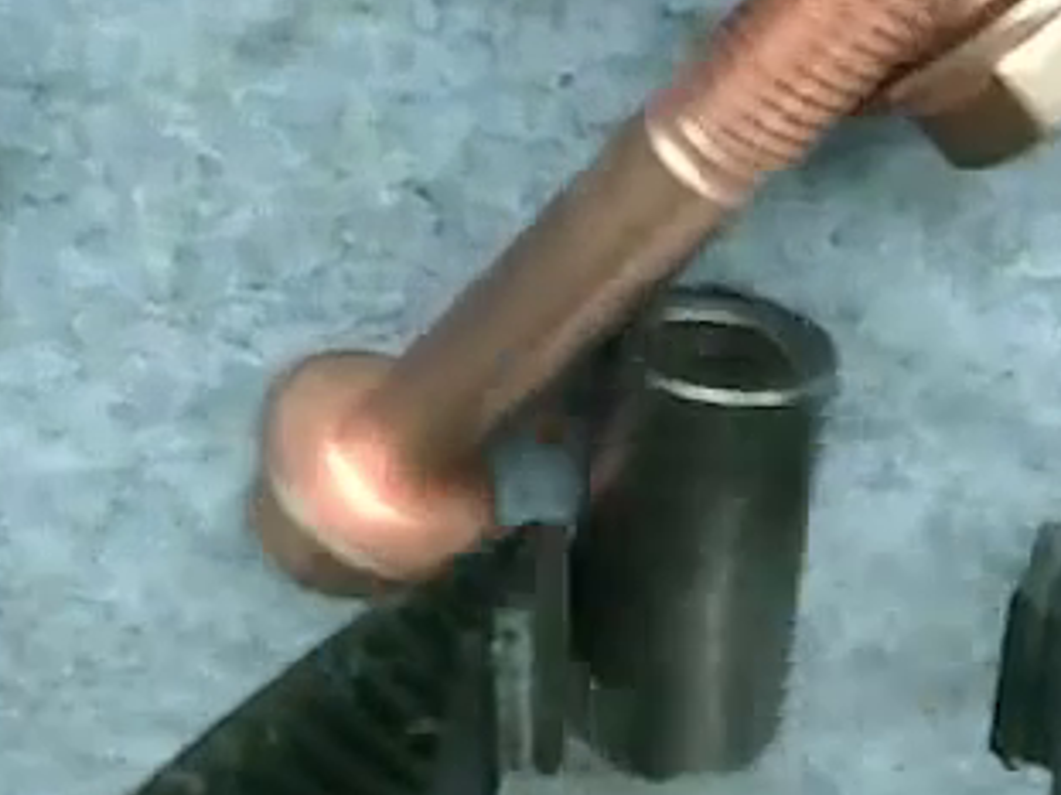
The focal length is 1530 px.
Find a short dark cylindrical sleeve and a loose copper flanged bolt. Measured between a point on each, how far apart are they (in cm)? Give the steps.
Short dark cylindrical sleeve: pixel (694, 540), depth ≈ 11.0 cm
Loose copper flanged bolt: pixel (680, 192), depth ≈ 9.9 cm
Difference in the image plane ≈ 2.4 cm
Depth difference = 11.0 - 9.9 = 1.1 cm
Total distance = sqrt(difference in the image plane^2 + depth difference^2) = sqrt(2.4^2 + 1.1^2) = 2.6 cm
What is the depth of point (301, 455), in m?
0.114
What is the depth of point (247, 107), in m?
0.114
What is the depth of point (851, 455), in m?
0.124
